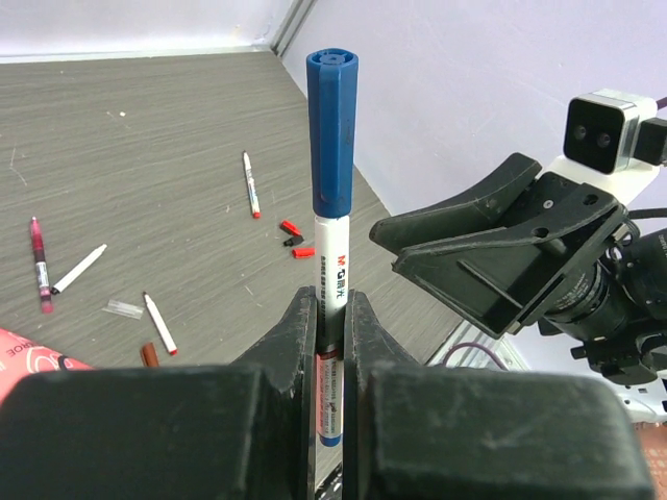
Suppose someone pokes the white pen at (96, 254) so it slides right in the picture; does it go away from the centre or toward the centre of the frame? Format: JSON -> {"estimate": "toward the centre"}
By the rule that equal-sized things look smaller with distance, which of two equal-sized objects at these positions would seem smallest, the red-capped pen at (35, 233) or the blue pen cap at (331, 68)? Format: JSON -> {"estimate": "the red-capped pen"}
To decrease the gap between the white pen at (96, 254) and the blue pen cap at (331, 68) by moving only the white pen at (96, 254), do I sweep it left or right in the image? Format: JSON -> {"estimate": "right"}
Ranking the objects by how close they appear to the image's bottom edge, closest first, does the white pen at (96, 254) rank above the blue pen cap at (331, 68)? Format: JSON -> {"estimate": "yes"}
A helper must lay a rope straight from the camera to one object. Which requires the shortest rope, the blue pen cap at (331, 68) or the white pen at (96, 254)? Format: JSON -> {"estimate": "the blue pen cap"}
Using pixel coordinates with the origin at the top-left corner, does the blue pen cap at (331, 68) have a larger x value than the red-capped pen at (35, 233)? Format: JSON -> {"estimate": "yes"}
